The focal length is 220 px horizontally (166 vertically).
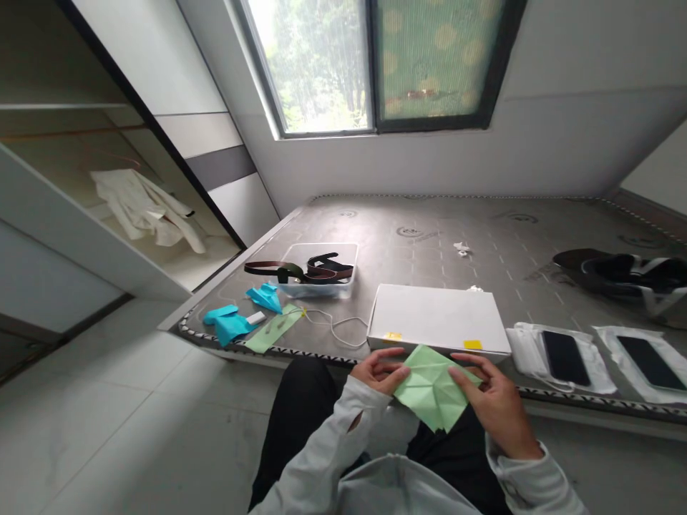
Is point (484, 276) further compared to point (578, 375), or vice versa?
point (484, 276)

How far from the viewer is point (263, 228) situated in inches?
73.95

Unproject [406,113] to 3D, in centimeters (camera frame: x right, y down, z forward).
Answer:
(38.4, -116.0, 126.5)

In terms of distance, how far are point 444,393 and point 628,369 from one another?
0.63 metres

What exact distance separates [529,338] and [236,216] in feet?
5.82

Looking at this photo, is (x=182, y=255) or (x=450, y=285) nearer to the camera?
(x=450, y=285)

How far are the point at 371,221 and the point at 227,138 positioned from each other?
1.14 m

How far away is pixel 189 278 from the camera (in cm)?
156.8

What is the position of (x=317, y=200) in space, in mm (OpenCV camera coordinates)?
(-198, -599, 1772)

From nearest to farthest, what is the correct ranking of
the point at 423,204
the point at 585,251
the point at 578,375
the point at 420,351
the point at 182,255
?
the point at 420,351
the point at 578,375
the point at 585,251
the point at 423,204
the point at 182,255

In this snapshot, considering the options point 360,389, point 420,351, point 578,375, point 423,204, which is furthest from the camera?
point 423,204

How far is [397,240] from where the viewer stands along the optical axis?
1148 millimetres

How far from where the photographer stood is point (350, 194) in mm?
1741

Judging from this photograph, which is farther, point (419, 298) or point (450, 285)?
point (450, 285)

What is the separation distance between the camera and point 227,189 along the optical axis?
1.50 metres

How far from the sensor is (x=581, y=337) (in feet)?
1.93

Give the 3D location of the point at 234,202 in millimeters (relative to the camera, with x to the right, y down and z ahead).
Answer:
(-721, -495, 1561)

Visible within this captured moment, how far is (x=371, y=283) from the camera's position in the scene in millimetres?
922

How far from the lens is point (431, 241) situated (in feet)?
3.57

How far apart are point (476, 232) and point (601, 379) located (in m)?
0.82

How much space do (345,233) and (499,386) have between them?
110.0 centimetres

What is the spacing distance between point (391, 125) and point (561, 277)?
56.57 inches

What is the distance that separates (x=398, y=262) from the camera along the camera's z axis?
39.57 inches
